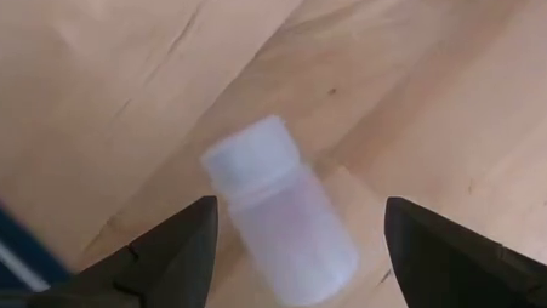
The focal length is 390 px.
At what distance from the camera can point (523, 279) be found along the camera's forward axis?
6.4 cm

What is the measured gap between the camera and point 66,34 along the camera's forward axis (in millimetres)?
130

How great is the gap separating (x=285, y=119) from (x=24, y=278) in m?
0.111

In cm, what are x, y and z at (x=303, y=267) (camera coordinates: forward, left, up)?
(14.1, -1.1, -4.0)

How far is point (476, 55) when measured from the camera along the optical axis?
12.8cm

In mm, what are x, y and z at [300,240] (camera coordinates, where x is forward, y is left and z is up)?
(139, -9, -30)

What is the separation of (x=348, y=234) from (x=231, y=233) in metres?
0.043

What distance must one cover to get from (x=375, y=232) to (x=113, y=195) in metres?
0.096

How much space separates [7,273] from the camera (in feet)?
0.465

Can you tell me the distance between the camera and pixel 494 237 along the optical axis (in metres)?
0.142

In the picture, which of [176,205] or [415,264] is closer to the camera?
[415,264]

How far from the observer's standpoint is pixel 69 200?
144 mm

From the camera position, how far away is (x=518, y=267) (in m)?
0.068

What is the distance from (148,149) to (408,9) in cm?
10.0

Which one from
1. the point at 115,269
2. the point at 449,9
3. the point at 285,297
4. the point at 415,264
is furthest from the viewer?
the point at 285,297

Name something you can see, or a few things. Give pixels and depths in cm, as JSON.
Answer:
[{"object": "small white bottle", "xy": [280, 226], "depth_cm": 13.8}]

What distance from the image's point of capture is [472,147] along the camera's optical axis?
0.135 metres

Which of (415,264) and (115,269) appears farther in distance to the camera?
(415,264)
